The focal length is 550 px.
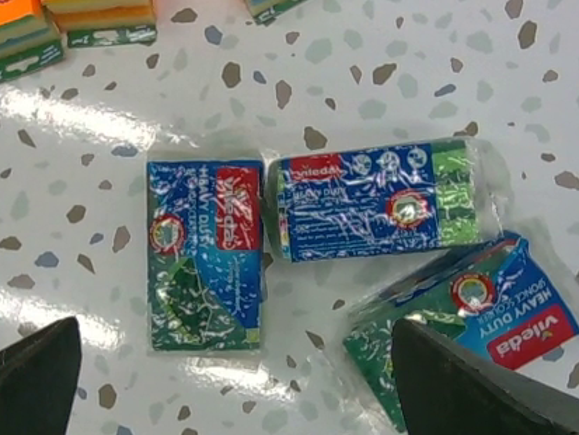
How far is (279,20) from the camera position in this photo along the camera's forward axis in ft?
1.373

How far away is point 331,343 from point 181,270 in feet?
0.432

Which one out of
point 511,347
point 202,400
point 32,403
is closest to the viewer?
point 32,403

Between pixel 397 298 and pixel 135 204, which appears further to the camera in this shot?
pixel 135 204

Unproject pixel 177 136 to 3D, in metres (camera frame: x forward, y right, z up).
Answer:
(0.411, -0.084, 0.060)

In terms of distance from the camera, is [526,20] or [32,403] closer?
[32,403]

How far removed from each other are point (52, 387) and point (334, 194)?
23.8cm

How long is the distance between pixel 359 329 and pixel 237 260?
8.8cm

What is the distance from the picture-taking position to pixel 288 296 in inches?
15.94

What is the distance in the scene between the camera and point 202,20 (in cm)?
41.7

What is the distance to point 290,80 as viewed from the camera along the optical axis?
41.6cm

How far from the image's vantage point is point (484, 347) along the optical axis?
33.9 centimetres

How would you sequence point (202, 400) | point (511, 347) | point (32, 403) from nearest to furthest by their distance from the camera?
point (32, 403)
point (511, 347)
point (202, 400)

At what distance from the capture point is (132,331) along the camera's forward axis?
0.400 meters

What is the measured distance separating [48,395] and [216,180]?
0.236m

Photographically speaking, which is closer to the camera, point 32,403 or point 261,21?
point 32,403

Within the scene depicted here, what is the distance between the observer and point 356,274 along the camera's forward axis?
40.7 centimetres

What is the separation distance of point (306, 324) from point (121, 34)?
256 millimetres

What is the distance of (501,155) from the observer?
1.364 feet

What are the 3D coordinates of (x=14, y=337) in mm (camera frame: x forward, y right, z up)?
(398, -210, -91)

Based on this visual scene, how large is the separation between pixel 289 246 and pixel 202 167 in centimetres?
7.3

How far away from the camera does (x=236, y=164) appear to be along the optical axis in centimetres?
34.7

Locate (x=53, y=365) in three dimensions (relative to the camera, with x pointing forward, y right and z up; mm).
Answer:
(122, -55, -34)
